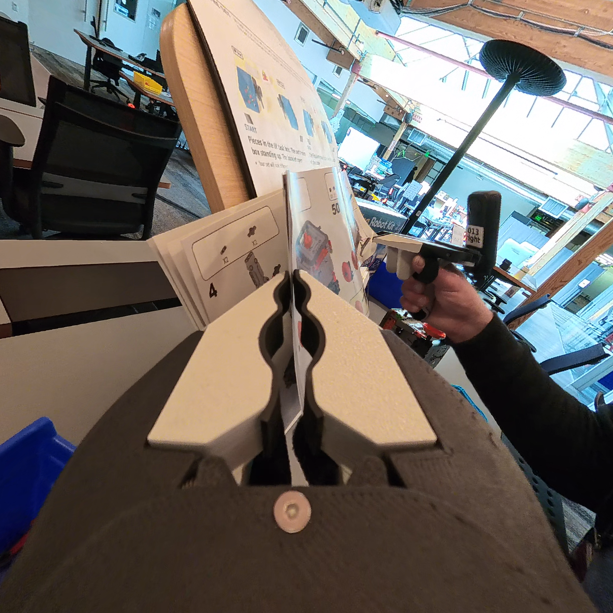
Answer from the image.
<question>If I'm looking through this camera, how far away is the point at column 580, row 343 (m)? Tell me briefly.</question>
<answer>Close to 4.73 metres.</answer>
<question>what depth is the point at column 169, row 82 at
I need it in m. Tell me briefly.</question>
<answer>About 0.14 metres from the camera.</answer>
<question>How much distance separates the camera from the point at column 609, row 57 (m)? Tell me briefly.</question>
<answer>Estimated at 3.06 metres.</answer>
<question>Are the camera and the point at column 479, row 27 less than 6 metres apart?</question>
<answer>yes</answer>
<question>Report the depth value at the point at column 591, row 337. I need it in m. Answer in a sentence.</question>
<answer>It's about 4.80 metres away.</answer>
